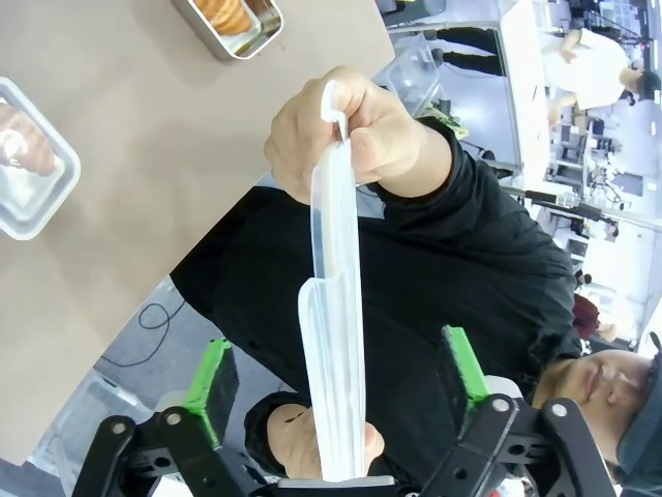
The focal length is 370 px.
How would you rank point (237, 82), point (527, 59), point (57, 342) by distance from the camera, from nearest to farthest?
1. point (57, 342)
2. point (237, 82)
3. point (527, 59)

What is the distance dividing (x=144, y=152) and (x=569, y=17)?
512.3 centimetres

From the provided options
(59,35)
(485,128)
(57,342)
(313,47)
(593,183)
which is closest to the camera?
(59,35)

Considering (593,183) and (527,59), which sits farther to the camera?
(593,183)

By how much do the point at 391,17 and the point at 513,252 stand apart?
174.9cm

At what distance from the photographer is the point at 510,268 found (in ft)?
1.541

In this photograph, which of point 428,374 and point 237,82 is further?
point 237,82

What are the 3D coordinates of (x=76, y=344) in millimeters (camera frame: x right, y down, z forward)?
(-392, 132, 476)

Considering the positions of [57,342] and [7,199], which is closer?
[7,199]

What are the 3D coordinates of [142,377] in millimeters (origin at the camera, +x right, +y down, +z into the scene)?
(-829, 524, 1458)

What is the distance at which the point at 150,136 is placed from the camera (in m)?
0.497

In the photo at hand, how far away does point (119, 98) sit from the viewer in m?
0.443

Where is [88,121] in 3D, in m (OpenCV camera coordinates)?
(-0.335, -0.188, 0.421)

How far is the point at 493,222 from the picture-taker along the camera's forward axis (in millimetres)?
463

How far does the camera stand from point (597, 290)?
3.790 m

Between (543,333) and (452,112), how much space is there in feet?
7.826

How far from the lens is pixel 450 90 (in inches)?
94.52

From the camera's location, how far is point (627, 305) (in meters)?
3.568

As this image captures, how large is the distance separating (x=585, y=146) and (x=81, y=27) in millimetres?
4944

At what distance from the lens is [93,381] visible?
4.046ft

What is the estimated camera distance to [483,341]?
17.63 inches

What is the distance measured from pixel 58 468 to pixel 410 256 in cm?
108.3

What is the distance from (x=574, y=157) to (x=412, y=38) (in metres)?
3.105
